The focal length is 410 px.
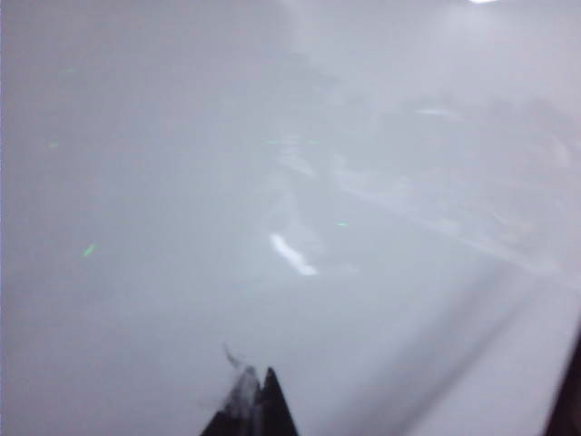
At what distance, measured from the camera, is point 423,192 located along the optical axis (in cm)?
46.0

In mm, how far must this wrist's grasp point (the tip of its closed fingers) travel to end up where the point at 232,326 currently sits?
338

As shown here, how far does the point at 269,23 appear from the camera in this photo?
0.43m

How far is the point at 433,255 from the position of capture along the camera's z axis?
48.6cm

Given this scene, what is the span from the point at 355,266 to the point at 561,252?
0.29 m

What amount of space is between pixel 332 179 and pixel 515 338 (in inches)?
12.77

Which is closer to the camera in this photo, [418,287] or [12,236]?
[12,236]

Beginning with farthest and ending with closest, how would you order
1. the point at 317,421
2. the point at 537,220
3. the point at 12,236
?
the point at 537,220, the point at 317,421, the point at 12,236

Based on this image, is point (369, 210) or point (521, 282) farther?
point (521, 282)

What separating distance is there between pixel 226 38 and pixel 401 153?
0.22m

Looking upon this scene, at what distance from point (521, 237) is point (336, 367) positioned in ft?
0.93

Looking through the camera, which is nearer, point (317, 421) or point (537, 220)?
point (317, 421)

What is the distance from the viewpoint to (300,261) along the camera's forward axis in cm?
43.0

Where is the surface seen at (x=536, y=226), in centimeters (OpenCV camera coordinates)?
(30.1, 1.0, 52.5)

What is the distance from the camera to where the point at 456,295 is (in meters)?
0.50

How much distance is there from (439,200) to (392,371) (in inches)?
8.13

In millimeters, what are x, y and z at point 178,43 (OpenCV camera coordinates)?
(-120, -176, 413)

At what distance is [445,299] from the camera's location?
19.64 inches

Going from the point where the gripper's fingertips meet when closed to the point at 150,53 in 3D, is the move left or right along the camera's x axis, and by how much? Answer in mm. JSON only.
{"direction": "left", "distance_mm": 137}

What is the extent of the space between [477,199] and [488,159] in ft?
0.16

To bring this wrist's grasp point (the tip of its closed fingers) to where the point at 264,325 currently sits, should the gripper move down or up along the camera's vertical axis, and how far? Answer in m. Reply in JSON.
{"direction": "down", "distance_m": 0.074}

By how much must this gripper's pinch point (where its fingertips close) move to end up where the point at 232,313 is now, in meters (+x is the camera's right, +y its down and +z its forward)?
(-0.057, 0.058, 0.323)

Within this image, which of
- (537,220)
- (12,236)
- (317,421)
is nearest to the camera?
(12,236)

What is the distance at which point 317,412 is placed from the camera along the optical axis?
1.445 ft

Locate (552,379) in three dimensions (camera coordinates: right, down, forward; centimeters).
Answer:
(34.1, 21.5, 55.4)

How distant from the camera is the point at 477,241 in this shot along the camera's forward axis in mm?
501

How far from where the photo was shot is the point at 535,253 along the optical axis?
52.7cm
